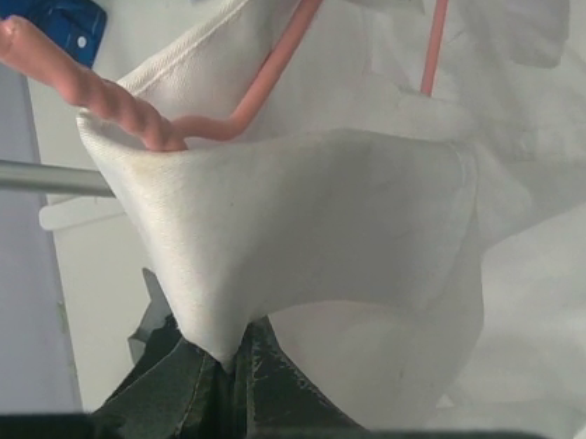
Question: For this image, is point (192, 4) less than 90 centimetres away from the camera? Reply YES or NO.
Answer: YES

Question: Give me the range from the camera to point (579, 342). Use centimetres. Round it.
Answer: ~35 centimetres

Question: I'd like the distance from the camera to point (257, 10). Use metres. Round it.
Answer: ~0.11 metres

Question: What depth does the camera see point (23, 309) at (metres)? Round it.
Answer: ~0.65 metres

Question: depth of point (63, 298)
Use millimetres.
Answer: ~658 millimetres

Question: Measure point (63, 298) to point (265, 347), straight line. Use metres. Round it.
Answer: ~0.62 metres

